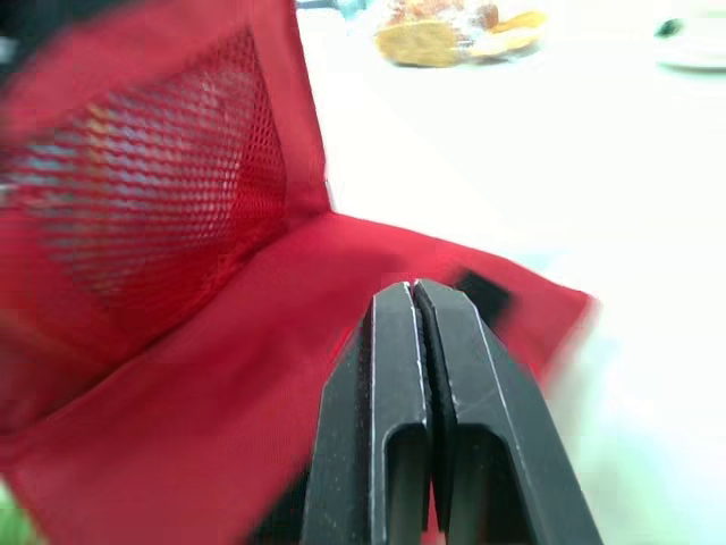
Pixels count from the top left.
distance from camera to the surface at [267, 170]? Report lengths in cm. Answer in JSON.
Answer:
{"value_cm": 24.2}
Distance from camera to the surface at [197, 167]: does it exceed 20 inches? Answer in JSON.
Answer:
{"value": false}
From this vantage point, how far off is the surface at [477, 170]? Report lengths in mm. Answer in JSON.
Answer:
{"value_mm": 310}
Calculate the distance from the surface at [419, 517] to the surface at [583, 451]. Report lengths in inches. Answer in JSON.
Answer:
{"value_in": 4.7}
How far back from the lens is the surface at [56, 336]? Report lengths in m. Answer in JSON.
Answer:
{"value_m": 0.172}
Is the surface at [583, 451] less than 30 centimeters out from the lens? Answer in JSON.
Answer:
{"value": true}
